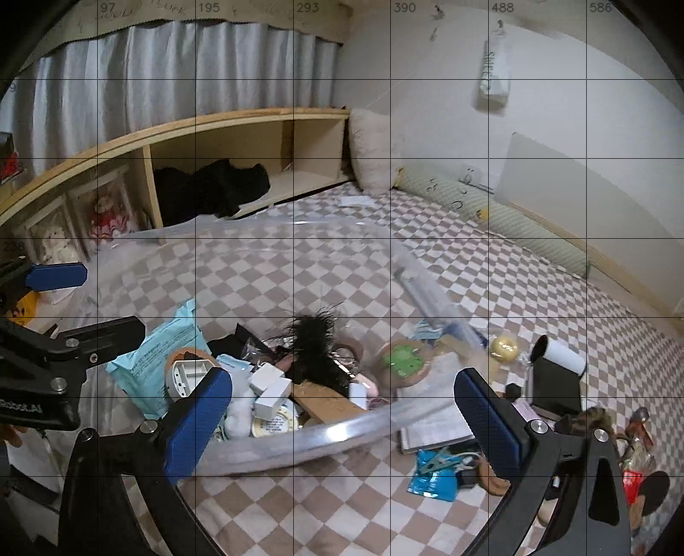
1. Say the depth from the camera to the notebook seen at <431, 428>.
I'd estimate 29.9cm.
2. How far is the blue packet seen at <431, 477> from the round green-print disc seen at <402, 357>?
I'd say 19.6cm.
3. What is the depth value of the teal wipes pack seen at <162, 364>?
I'd estimate 24.8cm.
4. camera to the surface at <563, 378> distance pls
The camera is 33.6cm from the surface at <563, 378>.
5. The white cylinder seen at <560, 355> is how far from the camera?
Depth: 36.7cm.
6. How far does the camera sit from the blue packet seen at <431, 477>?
Looks like 25.8cm.
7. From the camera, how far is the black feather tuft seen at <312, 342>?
I'd estimate 36.2cm.
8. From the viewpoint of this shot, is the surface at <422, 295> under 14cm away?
no
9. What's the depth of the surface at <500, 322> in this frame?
50.4cm.
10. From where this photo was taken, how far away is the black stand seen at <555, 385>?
It's about 32.7cm away.
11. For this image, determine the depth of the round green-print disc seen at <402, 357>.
Depth: 40.7cm.
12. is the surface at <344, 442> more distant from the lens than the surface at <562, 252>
no
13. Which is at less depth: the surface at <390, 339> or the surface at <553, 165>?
The surface at <390, 339>, I think.
